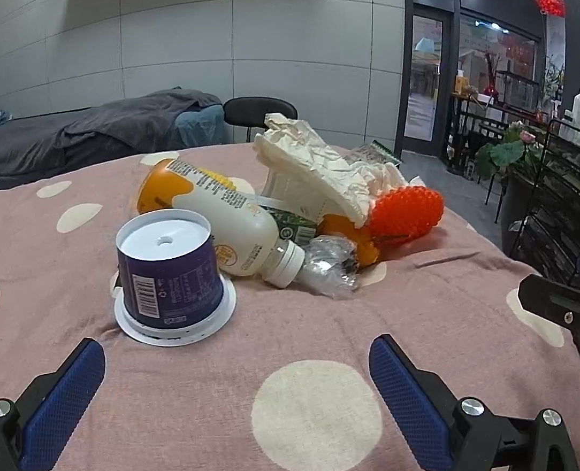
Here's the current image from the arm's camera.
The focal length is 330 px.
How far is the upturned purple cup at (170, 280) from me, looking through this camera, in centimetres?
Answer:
Around 18.5 cm
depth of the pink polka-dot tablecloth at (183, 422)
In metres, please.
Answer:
Around 0.145 m
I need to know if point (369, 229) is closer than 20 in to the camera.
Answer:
Yes
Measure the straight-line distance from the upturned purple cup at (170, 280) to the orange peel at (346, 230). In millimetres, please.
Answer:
Around 185 mm
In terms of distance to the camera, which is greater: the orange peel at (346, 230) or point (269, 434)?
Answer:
The orange peel at (346, 230)
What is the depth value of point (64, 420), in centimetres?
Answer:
Around 6.4 cm
